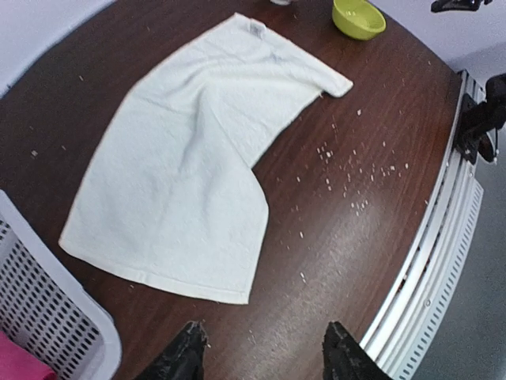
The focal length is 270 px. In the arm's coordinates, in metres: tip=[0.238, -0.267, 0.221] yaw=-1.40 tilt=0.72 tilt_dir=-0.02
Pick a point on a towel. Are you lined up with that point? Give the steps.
Towel: at (169, 213)
Where the gripper would land if it went straight down: (232, 292)
Error right in the picture ≈ -0.078 m
Error up in the picture ≈ 0.091 m
Picture right, in the arm's axes = (cos(yaw), sin(yaw)) = (cos(-1.40), sin(-1.40)) = (0.170, -0.985)
Picture up, in the arm's axes = (-sin(yaw), cos(yaw)) = (0.985, 0.170)
Move = error right × picture right + error up × picture up = -0.078 × (0.170, -0.985) + 0.091 × (0.985, 0.170) = (0.076, 0.092) m
Goal = tip + move = (0.238, -0.267) + (0.076, 0.092) = (0.314, -0.175) m
Length of the move = √(0.076² + 0.092²) = 0.119 m
Lined up (within 0.02 m)? 0.119 ≥ 0.02, so no
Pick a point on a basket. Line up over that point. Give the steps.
Basket: at (50, 317)
Where the gripper would land if it went straight down: (232, 292)
Error right in the picture ≈ -0.236 m
Error up in the picture ≈ -0.055 m
Picture right, in the arm's axes = (cos(yaw), sin(yaw)) = (cos(-1.40), sin(-1.40)) = (0.170, -0.985)
Picture up, in the arm's axes = (-sin(yaw), cos(yaw)) = (0.985, 0.170)
Move = error right × picture right + error up × picture up = -0.236 × (0.170, -0.985) + (-0.055) × (0.985, 0.170) = (-0.094, 0.223) m
Goal = tip + move = (0.238, -0.267) + (-0.094, 0.223) = (0.144, -0.044) m
Length of the move = √((-0.094)² + 0.223²) = 0.242 m
Lined up already (within 0.02 m)? 0.242 ≥ 0.02, so no
